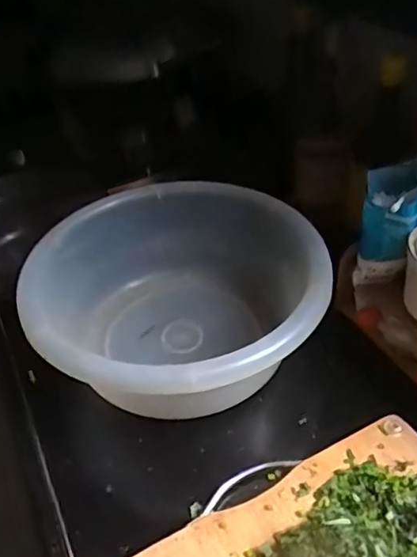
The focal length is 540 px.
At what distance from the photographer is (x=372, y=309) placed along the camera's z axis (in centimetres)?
60.7

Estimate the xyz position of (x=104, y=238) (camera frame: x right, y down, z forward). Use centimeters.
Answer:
(-13.3, -5.1, 68.6)

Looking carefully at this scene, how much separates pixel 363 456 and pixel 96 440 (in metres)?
0.270

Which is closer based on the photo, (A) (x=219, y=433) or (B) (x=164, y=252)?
(A) (x=219, y=433)

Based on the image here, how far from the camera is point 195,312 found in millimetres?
712

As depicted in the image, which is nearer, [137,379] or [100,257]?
[137,379]

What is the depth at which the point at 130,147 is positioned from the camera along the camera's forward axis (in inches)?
43.82

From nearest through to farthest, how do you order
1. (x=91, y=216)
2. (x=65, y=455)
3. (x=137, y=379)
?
1. (x=137, y=379)
2. (x=65, y=455)
3. (x=91, y=216)

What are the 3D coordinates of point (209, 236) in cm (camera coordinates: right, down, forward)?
(0.1, -5.4, 71.2)

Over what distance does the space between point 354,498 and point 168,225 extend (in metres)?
0.392

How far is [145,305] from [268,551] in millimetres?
344

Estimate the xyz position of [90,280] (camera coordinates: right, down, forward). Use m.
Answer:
(-0.151, 0.002, 0.688)

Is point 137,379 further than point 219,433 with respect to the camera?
No

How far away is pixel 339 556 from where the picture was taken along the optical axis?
1.365ft

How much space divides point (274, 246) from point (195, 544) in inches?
14.37

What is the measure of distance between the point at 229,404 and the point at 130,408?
104 mm

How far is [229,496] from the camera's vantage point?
503mm

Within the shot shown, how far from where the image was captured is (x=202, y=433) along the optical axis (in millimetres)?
561

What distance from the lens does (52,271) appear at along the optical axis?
65.5 centimetres

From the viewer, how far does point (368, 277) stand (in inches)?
23.69

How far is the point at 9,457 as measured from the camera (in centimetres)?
177.9

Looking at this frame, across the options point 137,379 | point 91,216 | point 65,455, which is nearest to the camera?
point 137,379

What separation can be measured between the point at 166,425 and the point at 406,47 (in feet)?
1.681
